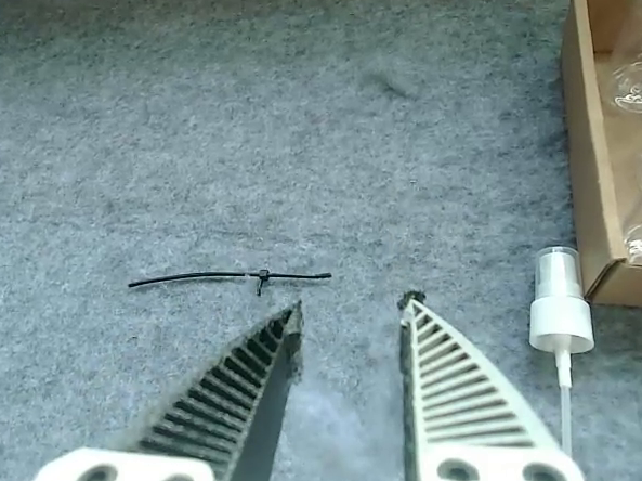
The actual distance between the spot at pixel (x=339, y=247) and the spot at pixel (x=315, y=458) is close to 10.0 cm.
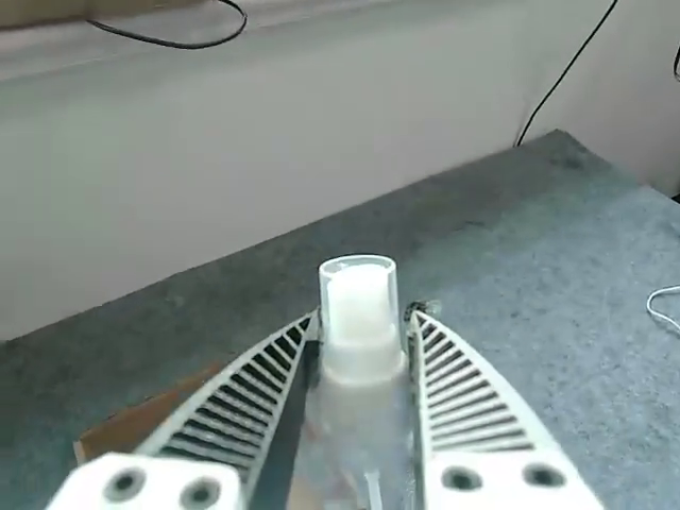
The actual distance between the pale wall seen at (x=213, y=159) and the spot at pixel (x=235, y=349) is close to 17.8 cm.
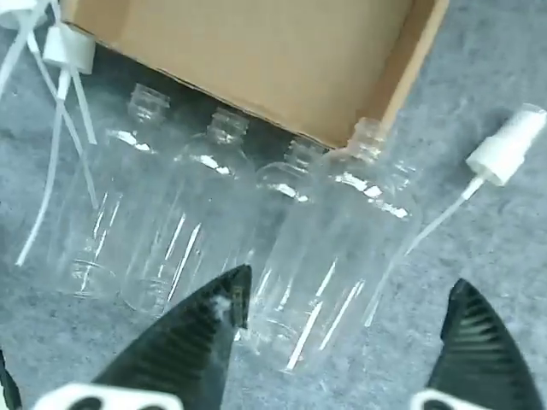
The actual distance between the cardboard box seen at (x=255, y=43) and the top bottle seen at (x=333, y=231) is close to 11.4 cm.
